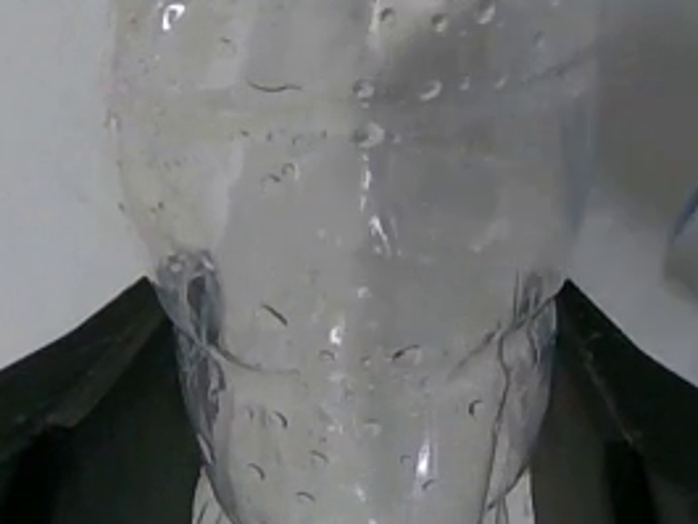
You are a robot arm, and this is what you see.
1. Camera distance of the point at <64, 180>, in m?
0.214 metres.
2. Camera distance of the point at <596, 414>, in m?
0.100 metres.
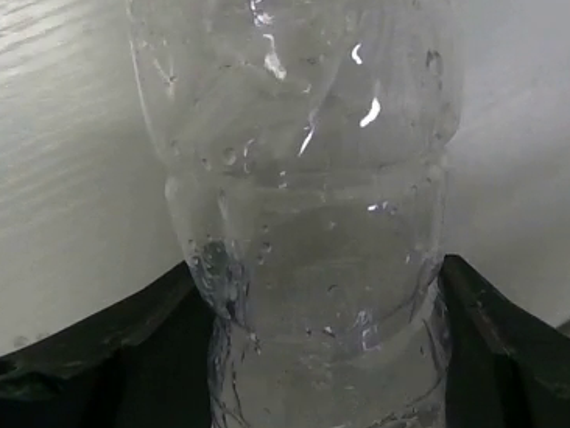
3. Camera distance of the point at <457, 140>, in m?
0.171 metres.
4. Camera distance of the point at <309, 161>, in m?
0.155 metres.
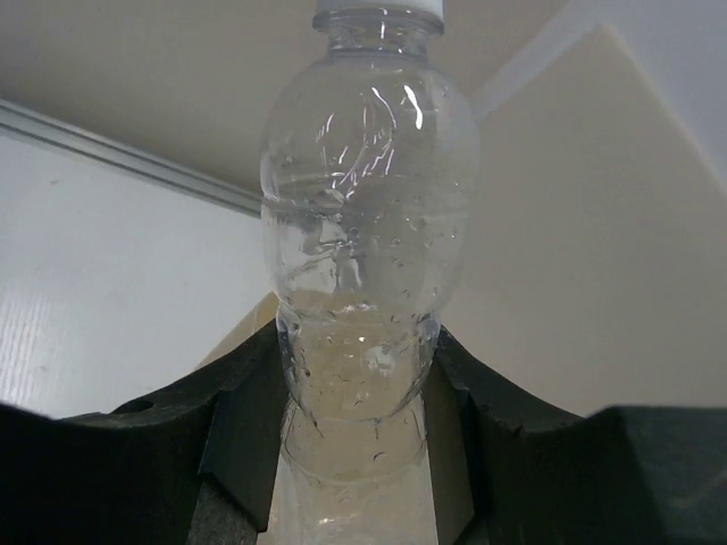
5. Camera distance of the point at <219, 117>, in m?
0.669 metres.
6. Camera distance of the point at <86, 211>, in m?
0.574 metres.
